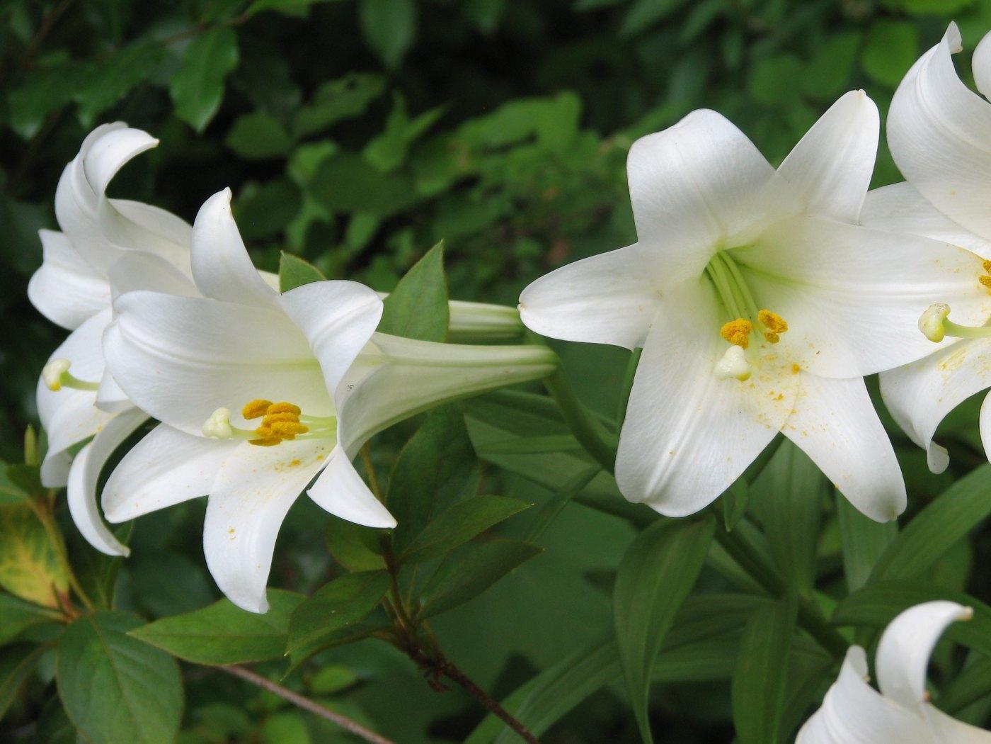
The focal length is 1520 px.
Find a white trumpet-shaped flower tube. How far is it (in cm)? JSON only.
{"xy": [272, 398], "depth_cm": 55.9}
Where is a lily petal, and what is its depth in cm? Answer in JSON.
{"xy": [695, 411], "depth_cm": 52.7}
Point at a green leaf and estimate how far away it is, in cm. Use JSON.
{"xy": [224, 631], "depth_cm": 51.4}
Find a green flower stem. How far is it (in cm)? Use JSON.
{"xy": [780, 589], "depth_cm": 58.9}
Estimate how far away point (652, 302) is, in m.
0.522
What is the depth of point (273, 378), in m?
0.558
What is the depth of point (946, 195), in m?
0.532
